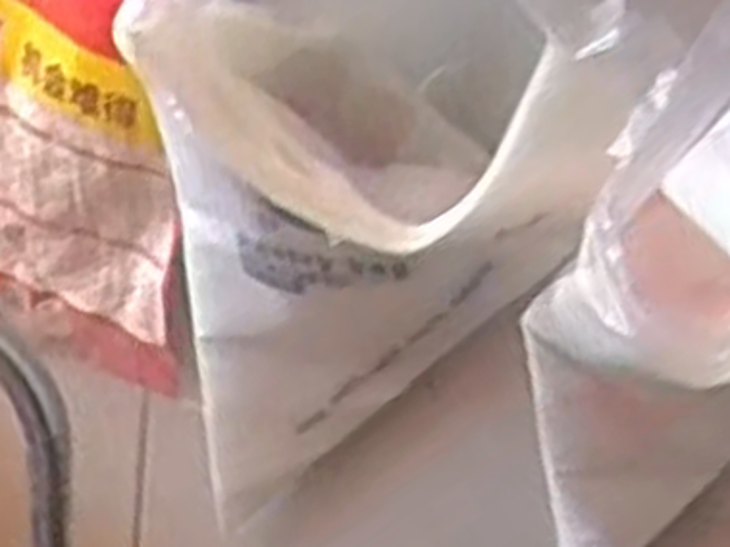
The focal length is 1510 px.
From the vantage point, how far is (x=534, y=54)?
22.05 inches

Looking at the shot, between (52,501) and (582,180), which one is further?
(52,501)

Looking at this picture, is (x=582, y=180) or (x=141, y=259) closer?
(x=582, y=180)

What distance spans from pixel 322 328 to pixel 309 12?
0.151 metres

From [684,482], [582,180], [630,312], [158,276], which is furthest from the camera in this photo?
[158,276]

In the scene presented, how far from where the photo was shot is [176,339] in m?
0.794

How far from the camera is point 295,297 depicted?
686 mm

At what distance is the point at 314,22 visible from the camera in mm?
632

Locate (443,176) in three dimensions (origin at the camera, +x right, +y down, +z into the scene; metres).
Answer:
(0.031, -0.038, 0.597)

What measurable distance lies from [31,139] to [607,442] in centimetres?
33.1

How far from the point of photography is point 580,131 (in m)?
0.544

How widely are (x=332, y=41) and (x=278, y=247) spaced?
3.68 inches

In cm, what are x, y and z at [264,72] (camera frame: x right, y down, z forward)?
(-4.3, -8.5, 64.1)

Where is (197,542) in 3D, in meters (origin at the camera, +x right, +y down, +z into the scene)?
(-0.100, 0.160, 0.888)

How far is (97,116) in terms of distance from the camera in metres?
0.723

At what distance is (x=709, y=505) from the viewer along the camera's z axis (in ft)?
2.169

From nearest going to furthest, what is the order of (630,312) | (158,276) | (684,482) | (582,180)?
(630,312) → (582,180) → (684,482) → (158,276)

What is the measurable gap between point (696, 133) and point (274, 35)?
19.7 cm

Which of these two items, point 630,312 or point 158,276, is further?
point 158,276

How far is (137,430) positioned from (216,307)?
17.1 centimetres

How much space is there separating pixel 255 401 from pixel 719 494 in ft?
0.769

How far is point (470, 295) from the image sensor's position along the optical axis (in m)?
0.649

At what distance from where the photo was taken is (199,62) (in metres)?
0.577
